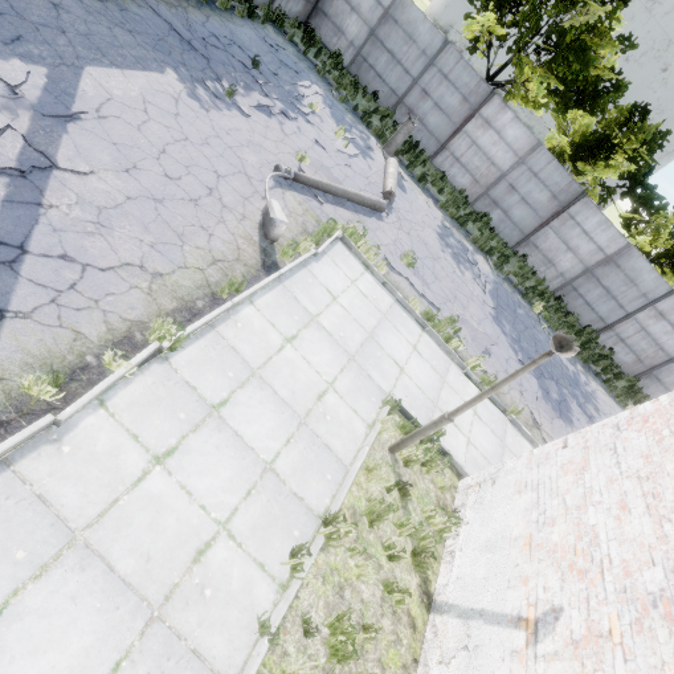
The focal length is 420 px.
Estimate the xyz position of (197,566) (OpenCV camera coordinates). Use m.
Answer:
(-1.42, 2.33, 4.23)

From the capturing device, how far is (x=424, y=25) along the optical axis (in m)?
18.2

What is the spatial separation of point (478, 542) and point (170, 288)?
5.79 meters

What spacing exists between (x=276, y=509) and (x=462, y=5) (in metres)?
91.5

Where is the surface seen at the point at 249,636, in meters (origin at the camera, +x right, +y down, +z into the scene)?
(-0.88, 3.00, 4.19)

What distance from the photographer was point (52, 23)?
7683mm

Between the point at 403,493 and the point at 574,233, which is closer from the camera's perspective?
the point at 403,493

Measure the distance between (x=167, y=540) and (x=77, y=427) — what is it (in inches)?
58.2

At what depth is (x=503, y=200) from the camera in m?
20.1

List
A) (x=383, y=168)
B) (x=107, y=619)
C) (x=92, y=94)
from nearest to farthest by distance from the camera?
(x=107, y=619)
(x=92, y=94)
(x=383, y=168)

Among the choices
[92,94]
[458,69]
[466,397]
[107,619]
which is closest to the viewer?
[107,619]

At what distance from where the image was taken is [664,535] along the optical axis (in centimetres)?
438

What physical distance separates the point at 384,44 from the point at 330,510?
815 inches

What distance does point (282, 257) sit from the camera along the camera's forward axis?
26.9 ft

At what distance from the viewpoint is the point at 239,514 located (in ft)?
15.8

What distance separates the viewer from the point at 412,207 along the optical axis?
49.5 feet

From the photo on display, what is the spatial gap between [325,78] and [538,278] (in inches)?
506

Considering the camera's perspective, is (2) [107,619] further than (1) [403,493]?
No

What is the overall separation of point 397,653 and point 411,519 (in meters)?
1.63

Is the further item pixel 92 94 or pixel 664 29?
pixel 664 29

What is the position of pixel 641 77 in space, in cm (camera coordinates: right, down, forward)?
(4450, -3807, 6462)

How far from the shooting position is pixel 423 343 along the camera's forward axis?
9.96 m

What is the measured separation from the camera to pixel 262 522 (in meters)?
4.95
